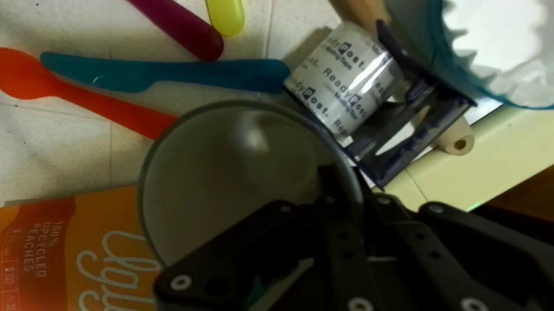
point (67, 239) depth value (cm): 22.0
camera range gap point (431, 92) over point (232, 272) (cm): 8.2
point (529, 65)/point (226, 261) closer to camera: point (226, 261)
range to point (117, 130) (cm): 23.2
point (510, 44) distance from lens (cm): 19.4
